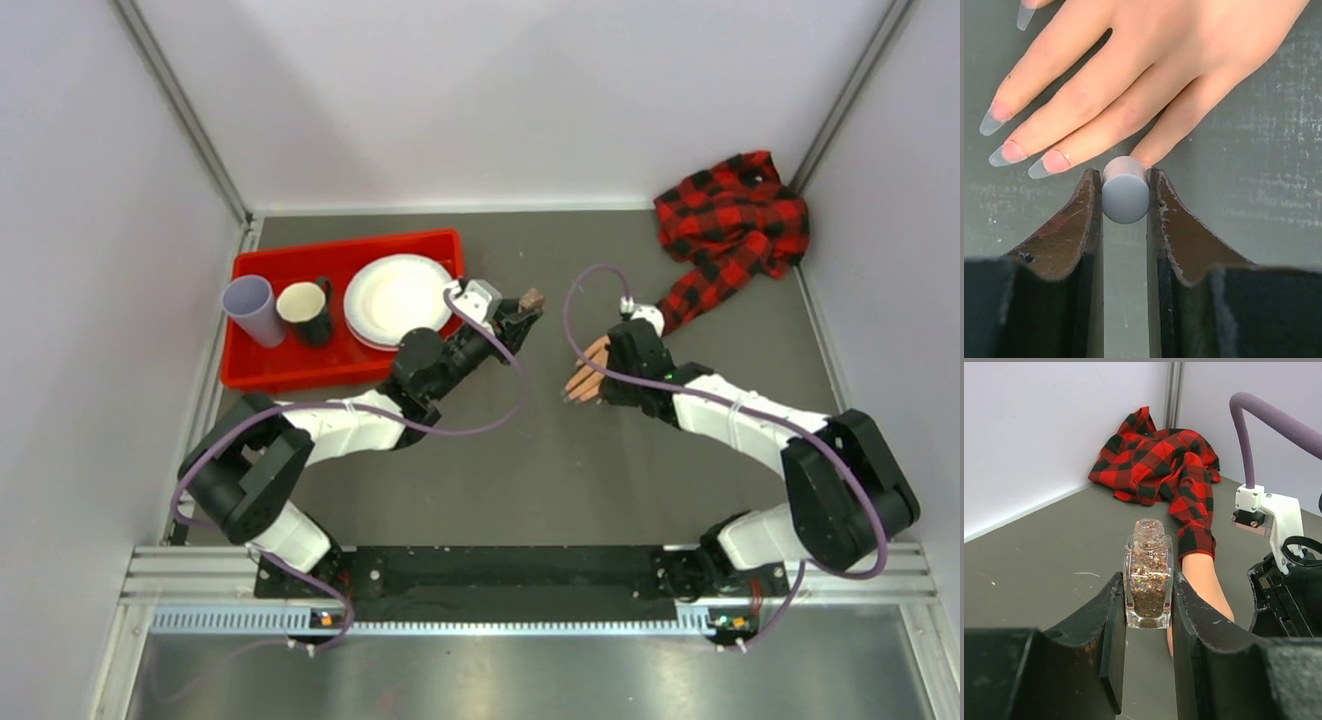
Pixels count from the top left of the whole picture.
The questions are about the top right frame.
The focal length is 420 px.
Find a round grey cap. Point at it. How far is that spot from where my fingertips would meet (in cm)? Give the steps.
Where the fingertips would meet: at (1130, 178), depth ≈ 14.9 cm
Round grey cap: at (1125, 188), depth ≈ 12.6 cm
Forward = object depth - fingertip depth = 12.6 - 14.9 = -2.3 cm
Right of the fingertips ≈ -0.1 cm
Down from the fingertips ≈ 0.0 cm
Straight-line distance = sqrt(forward^2 + right^2 + down^2) = sqrt((-2.3)^2 + (-0.1)^2 + 0.0^2) = 2.3 cm
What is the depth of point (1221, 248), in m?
0.084
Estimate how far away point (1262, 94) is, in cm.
16.8
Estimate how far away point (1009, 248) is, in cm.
20.2
